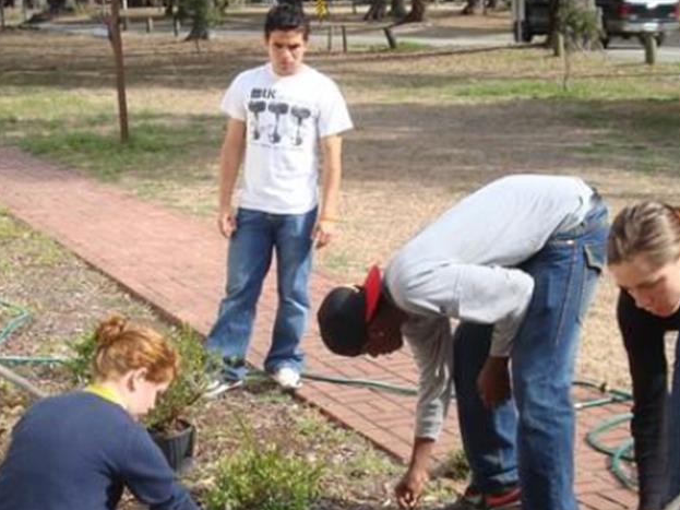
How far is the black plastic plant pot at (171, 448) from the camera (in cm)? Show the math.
Endpoints: (180, 421), (180, 472)
Physical span ≈ 19.9 cm
Apparent span = 472 − 421 = 51 px
Focal length ≈ 1320 px
Distance = focal length × physical span ÷ apparent span = 1320 × 19.9 ÷ 51 = 515.1 cm
